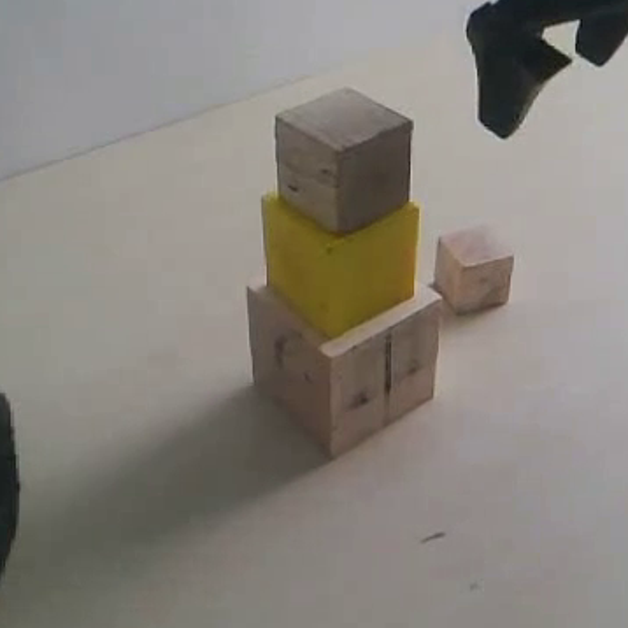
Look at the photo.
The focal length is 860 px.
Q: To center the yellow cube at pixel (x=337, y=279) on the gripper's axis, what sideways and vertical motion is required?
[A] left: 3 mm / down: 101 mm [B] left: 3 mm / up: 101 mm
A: A
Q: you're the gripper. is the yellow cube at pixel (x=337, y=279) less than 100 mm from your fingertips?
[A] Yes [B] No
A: B
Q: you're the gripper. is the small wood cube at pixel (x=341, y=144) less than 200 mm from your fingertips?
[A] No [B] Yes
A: A
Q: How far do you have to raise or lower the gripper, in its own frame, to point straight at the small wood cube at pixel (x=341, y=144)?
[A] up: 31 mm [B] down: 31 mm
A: B
